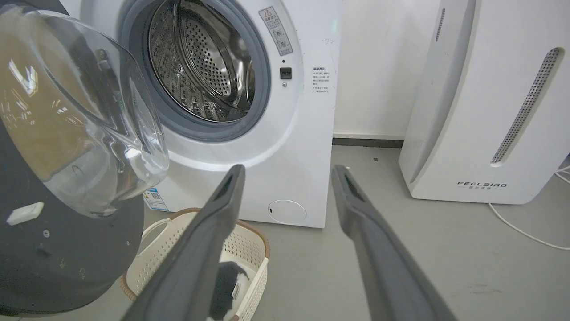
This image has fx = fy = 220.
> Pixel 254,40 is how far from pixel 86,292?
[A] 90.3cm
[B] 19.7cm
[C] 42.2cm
C
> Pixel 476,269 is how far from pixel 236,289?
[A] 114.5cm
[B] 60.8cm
B
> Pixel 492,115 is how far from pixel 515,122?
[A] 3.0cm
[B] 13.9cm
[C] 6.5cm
C
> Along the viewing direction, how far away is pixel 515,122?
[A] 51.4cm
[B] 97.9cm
A
